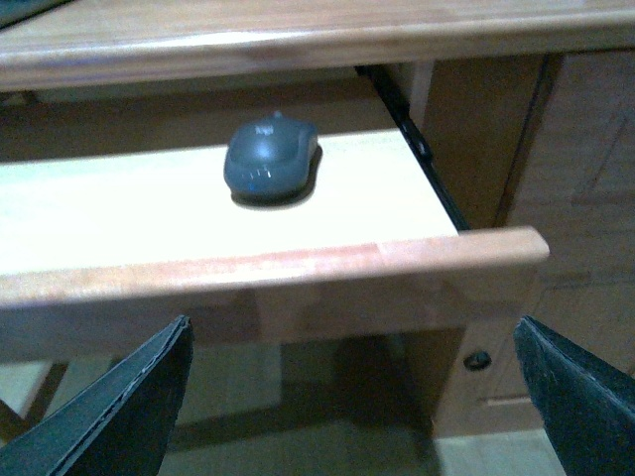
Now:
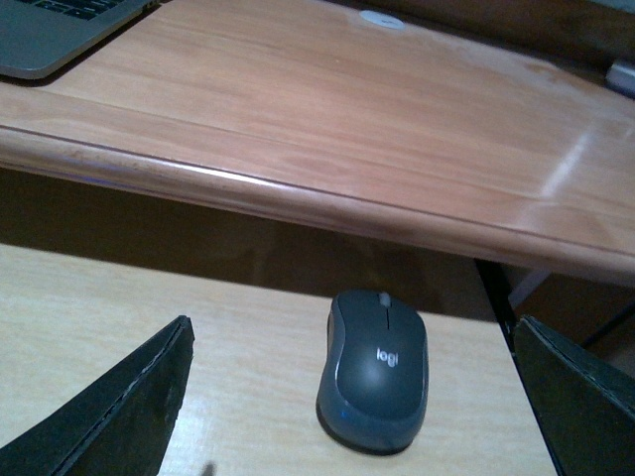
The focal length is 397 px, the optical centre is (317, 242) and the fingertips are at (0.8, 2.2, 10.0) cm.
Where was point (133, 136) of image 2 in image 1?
[55, 42]
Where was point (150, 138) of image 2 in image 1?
[69, 41]
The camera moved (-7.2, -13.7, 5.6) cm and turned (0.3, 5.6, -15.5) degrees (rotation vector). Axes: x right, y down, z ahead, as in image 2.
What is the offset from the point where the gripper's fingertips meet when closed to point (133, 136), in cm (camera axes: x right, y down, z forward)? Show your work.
Same point in image 1: (55, 42)
Lens distortion: small
Corrected for the turn = (55, 42) rotated by (-0.3, -5.6, 15.5) degrees = (66, -40)
Shift in y = -40 - 136 = -176 px
Pixels from centre = -40 - 242 = -282 px
Depth = (focal length * move down - pixels from centre * move ahead) / shift = (397 * (-13.7) - (-282) * 5.6) / (-176) = (-5438.9 - (-1579.2)) / (-176) = -3859.7 / (-176) = 21.9 cm
Right of the camera ~ -10.3 cm
Down from the camera ~ -5.9 cm
From the fingertips = (right, down, depth) - fingertips = (-10.3, -5.9, 21.9) - (0.8, 2.2, 10.0) = (-11.1, -8.1, 11.9) cm
Is that point where the fingertips would close? no
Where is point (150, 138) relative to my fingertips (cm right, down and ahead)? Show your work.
Same point in image 1: (69, 41)
Lens distortion: small
Corrected for the turn = (69, 41) rotated by (-0.3, -5.6, 15.5) degrees = (81, -36)
Shift in y = -36 - 138 = -174 px
Pixels from centre = -36 - 242 = -278 px
Depth = (focal length * move down - pixels from centre * move ahead) / shift = (397 * (-13.7) - (-278) * 5.6) / (-174) = (-5438.9 - (-1556.8)) / (-174) = -3882.1 / (-174) = 22.3 cm
Right of the camera = (x - centre x) * depth / focal length = (150 - 317) * 22.3 / 397 = -9.4 cm
Down from the camera = (y - centre y) * depth / focal length = (138 - 242) * 22.3 / 397 = -5.8 cm
From the fingertips = (right, down, depth) - fingertips = (-9.4, -5.8, 22.3) - (0.8, 2.2, 10.0) = (-10.2, -8.0, 12.3) cm
Is that point where the fingertips would close? no
